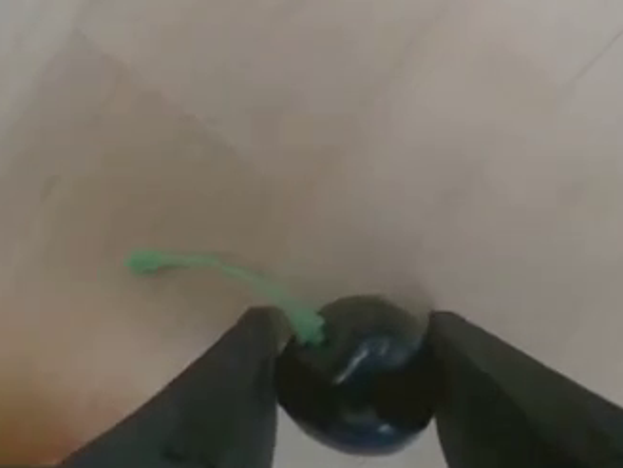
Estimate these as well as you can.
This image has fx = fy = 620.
Operator: So how far away from us is the small dark berry @ (356,385) in this picture? Answer in centimetres.
Robot: About 9.2 cm
Operator: Looking at this photo, what's the depth of point (82,301)? Answer in centimetres.
Robot: About 9.7 cm
Operator: Along the viewing direction, how far away is point (561,101)? Answer in centimetres.
Robot: About 9.5 cm
Operator: Work out how far point (449,415) is from the small dark berry @ (356,385). Answer in centimetres.
Robot: About 1.4 cm
Operator: How far away does point (263,172) sit from the point where this was shot? Answer in centimetres.
Robot: About 9.4 cm
Operator: Point (314,25) is how far from the camera? Answer in centimetres.
Robot: About 8.8 cm
Operator: How far is point (42,394) from where the picture was taken? Answer in centimetres.
Robot: About 10.2 cm
